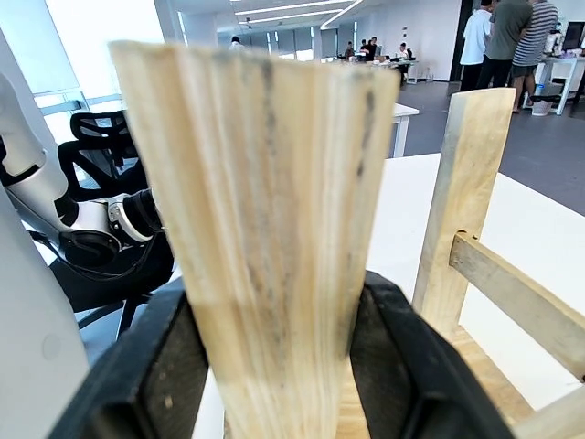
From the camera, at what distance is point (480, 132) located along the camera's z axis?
177mm

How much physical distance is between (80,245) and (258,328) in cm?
39.3

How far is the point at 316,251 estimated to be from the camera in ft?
0.202

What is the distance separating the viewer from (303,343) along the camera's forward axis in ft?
0.241

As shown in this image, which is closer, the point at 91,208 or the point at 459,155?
the point at 459,155

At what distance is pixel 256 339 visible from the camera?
7.1cm

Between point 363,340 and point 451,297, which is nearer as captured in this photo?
point 363,340

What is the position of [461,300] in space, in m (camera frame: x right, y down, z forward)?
(0.152, 0.048, 0.242)

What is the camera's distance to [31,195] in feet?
1.031

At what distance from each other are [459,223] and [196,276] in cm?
20.8

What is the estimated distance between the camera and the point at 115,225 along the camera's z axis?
377 mm

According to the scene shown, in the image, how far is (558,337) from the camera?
0.476ft

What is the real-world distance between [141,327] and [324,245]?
4.4 cm

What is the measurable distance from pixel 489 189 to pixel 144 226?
1.292 feet

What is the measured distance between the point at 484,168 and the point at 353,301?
7.02 inches

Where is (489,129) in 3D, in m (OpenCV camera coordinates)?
(0.129, -0.074, 0.177)

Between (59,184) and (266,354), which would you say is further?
(59,184)

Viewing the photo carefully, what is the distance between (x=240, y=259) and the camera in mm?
60

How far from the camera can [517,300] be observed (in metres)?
0.168

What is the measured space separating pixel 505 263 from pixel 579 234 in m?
0.361

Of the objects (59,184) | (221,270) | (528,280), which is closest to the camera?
(221,270)

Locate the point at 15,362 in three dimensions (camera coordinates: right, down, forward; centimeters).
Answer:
(-19.5, 8.4, 19.4)

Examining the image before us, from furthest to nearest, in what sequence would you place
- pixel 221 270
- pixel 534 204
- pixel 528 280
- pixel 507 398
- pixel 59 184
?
1. pixel 534 204
2. pixel 59 184
3. pixel 507 398
4. pixel 528 280
5. pixel 221 270
